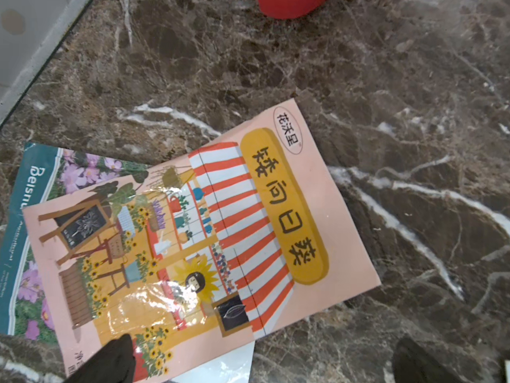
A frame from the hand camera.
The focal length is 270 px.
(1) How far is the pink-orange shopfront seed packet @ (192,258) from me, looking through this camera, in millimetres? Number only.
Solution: 150
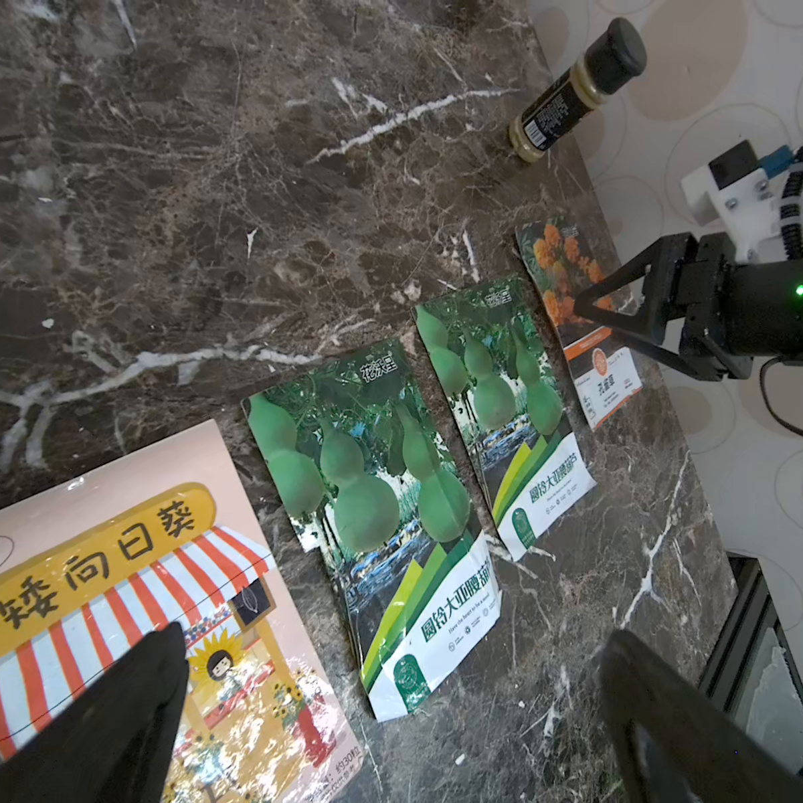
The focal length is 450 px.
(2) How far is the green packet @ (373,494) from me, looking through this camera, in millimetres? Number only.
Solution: 248
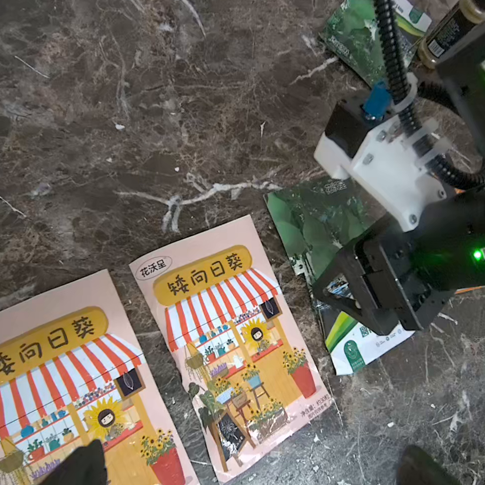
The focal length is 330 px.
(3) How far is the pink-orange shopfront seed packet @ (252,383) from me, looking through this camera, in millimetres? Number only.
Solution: 271
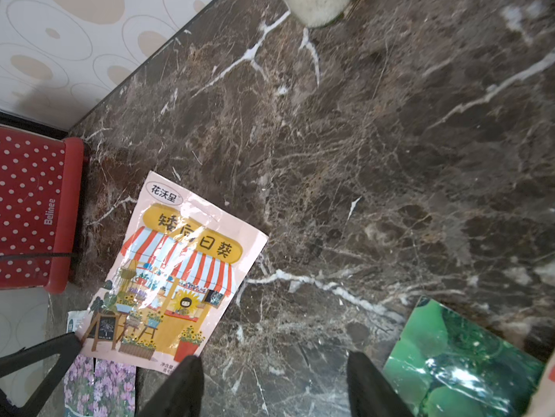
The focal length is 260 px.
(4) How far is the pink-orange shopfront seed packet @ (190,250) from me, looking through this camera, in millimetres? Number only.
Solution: 228
